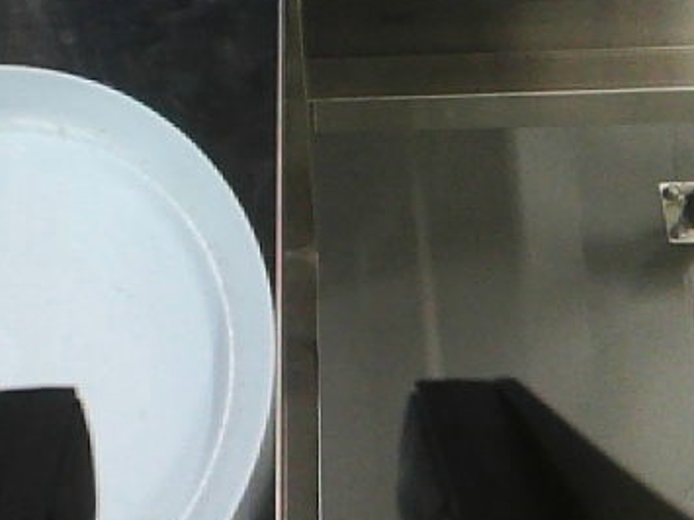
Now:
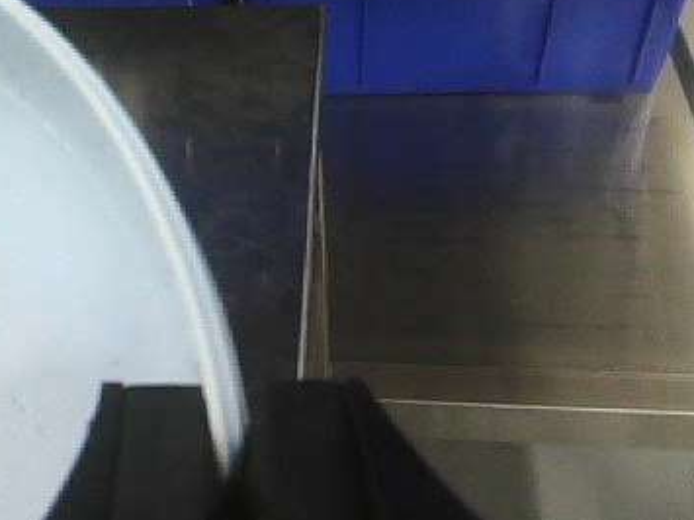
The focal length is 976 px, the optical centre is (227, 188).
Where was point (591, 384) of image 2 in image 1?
[585, 63]
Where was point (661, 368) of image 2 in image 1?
[661, 39]
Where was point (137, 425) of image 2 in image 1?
on the gripper
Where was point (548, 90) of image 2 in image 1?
out of view
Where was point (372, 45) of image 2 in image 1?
out of view
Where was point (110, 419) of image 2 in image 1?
on the gripper
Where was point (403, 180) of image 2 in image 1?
out of view
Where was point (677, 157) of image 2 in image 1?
out of view
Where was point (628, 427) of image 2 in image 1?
[621, 105]
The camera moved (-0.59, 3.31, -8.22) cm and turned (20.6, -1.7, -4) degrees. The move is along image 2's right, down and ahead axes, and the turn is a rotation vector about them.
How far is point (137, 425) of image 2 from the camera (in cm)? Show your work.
Same point in image 1: it moves with the camera, so can't triangulate
Depth by eye ~ 10.5 cm
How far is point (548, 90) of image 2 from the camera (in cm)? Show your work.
Same point in image 1: out of view, so can't triangulate
Depth by eye ~ 110.2 cm
